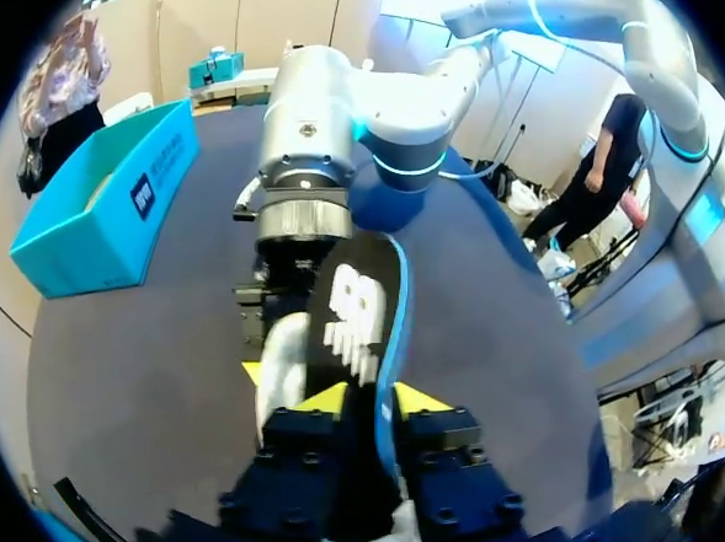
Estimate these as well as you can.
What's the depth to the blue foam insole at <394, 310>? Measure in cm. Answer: ~12.7 cm.
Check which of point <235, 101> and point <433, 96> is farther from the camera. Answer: Point <235, 101>.
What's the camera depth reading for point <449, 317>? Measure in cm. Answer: ~31.0 cm.
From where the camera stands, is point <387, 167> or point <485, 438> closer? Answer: Point <485, 438>.
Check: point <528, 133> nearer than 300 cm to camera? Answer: Yes.
